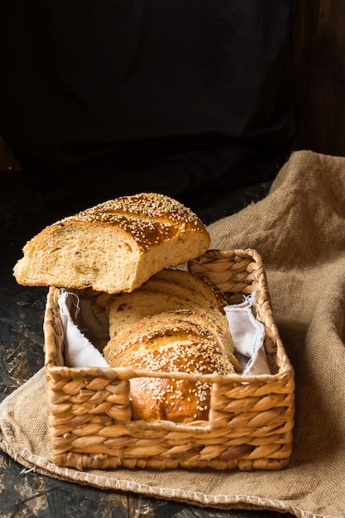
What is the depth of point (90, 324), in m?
1.060
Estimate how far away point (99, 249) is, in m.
1.074
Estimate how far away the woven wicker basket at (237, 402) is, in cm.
95.0
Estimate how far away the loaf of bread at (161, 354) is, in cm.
98.2
